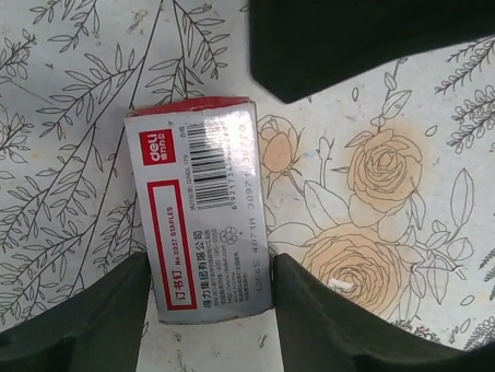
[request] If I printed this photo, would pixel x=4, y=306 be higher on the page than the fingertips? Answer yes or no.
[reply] no
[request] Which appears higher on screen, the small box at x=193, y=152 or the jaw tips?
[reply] the small box at x=193, y=152
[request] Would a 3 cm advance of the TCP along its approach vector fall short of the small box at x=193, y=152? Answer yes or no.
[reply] no
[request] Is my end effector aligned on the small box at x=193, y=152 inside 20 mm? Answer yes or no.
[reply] no
